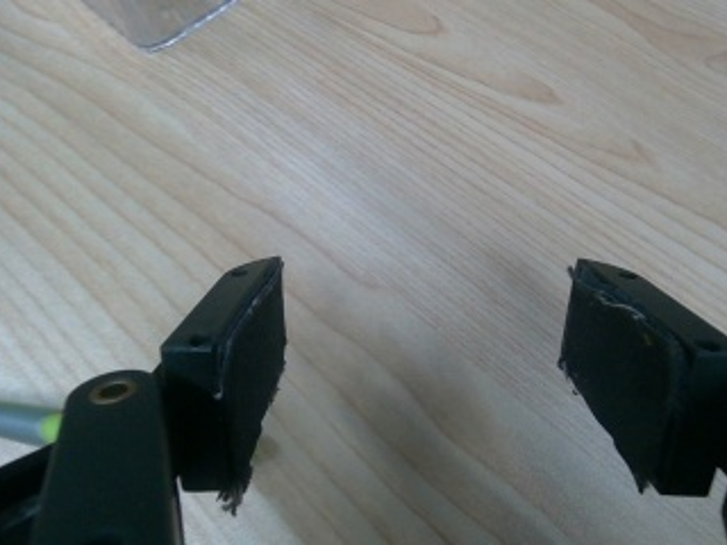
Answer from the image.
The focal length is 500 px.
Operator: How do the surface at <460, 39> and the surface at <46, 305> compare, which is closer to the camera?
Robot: surface at <46, 305>
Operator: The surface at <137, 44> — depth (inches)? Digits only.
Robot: 6.9
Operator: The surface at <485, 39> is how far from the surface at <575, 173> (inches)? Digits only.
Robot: 2.5
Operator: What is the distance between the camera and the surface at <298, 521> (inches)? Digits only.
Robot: 4.6
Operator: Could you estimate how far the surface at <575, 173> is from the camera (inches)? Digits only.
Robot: 6.2
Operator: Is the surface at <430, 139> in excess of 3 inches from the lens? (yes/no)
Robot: Yes
